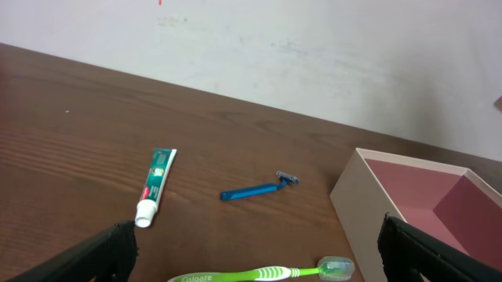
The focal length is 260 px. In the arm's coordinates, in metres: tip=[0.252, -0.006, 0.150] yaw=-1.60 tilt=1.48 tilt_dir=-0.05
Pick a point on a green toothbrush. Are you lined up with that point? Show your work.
Green toothbrush: pixel (333, 269)
Spot straight below the gripper: below the image
Error right in the image ≈ 0.128 m
Error up in the image ≈ 0.094 m
Image right, in the arm's axes = (cos(yaw), sin(yaw)) = (cos(-1.60), sin(-1.60)) = (-0.029, -1.000)
Image up, in the arm's axes = (-sin(yaw), cos(yaw)) = (1.000, -0.029)
Move = error right × image right + error up × image up = 0.128 × (-0.029, -1.000) + 0.094 × (1.000, -0.029) = (0.090, -0.131) m
Target = tip + move = (0.252, -0.006) + (0.090, -0.131) = (0.342, -0.137) m
Distance to move = √(0.090² + (-0.131)²) = 0.159 m
Lined up (within 0.02 m)? 0.159 ≥ 0.02, so no
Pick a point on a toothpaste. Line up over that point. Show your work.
Toothpaste: pixel (147, 207)
Spot straight below the gripper: below the image
Error right in the image ≈ -0.076 m
Error up in the image ≈ 0.129 m
Image right, in the arm's axes = (cos(yaw), sin(yaw)) = (cos(-1.60), sin(-1.60)) = (-0.029, -1.000)
Image up, in the arm's axes = (-sin(yaw), cos(yaw)) = (1.000, -0.029)
Move = error right × image right + error up × image up = -0.076 × (-0.029, -1.000) + 0.129 × (1.000, -0.029) = (0.131, 0.072) m
Target = tip + move = (0.252, -0.006) + (0.131, 0.072) = (0.383, 0.066) m
Distance to move = √(0.131² + 0.072²) = 0.149 m
Lined up before the move (within 0.02 m)? 0.149 ≥ 0.02, so no
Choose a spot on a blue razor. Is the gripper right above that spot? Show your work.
Blue razor: pixel (288, 179)
Spot straight below the gripper: below the image
Error right in the image ≈ 0.097 m
Error up in the image ≈ 0.239 m
Image right, in the arm's axes = (cos(yaw), sin(yaw)) = (cos(-1.60), sin(-1.60)) = (-0.029, -1.000)
Image up, in the arm's axes = (-sin(yaw), cos(yaw)) = (1.000, -0.029)
Move = error right × image right + error up × image up = 0.097 × (-0.029, -1.000) + 0.239 × (1.000, -0.029) = (0.236, -0.104) m
Target = tip + move = (0.252, -0.006) + (0.236, -0.104) = (0.488, -0.110) m
Distance to move = √(0.236² + (-0.104)²) = 0.258 m
Lined up (within 0.02 m)? 0.258 ≥ 0.02, so no
